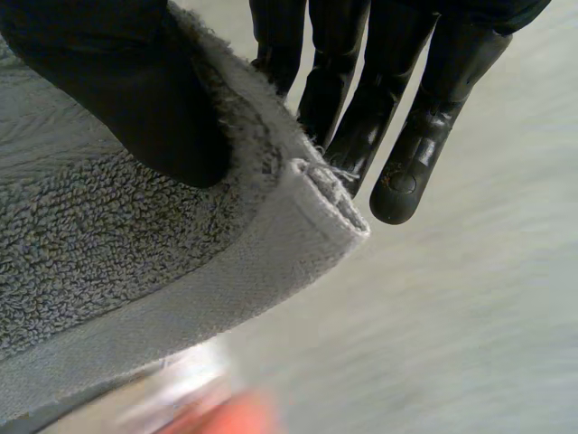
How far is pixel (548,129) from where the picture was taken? 491mm.
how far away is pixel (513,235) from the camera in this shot 511mm.
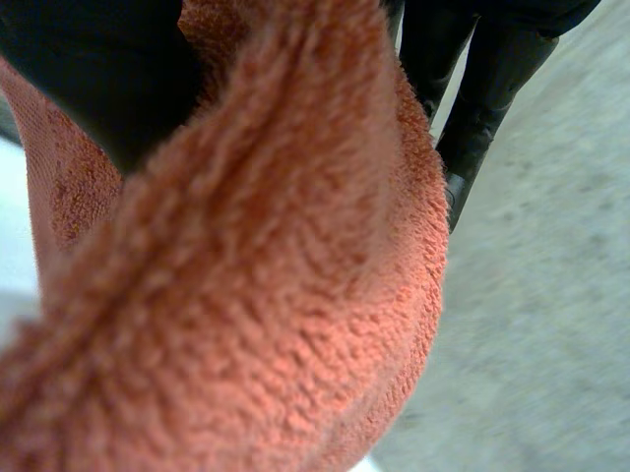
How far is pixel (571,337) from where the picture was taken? 465mm.
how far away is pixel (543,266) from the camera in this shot 494mm.
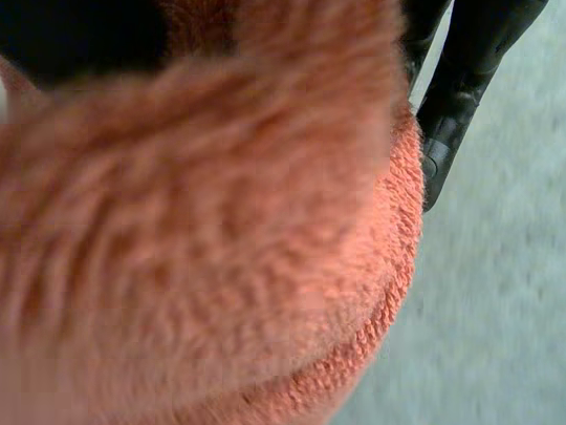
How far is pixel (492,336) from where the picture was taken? 497mm.
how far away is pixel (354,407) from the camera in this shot 468mm.
